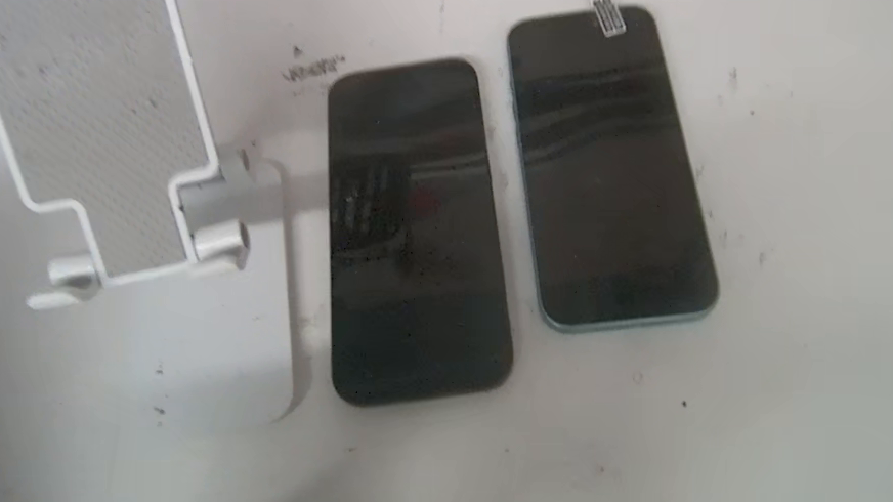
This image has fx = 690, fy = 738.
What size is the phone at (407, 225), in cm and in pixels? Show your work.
Physical size ≈ 14.5 cm
Edges: (390, 67), (426, 397)
Size in the image = √((426 - 390)² + (397 - 67)²) = 332 px
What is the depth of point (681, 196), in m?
0.29
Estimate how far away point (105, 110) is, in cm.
22.1
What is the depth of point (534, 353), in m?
0.27
